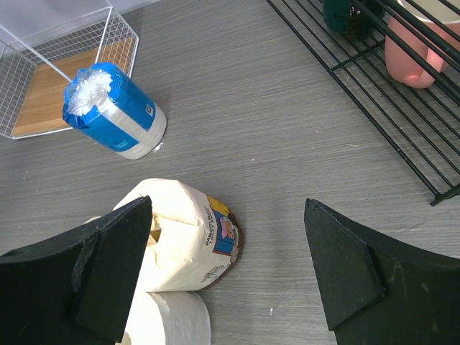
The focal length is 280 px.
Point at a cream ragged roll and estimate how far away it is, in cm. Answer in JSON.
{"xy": [195, 238], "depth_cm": 26.4}
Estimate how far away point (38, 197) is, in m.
0.53
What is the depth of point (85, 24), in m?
0.69
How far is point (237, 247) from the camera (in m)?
0.34
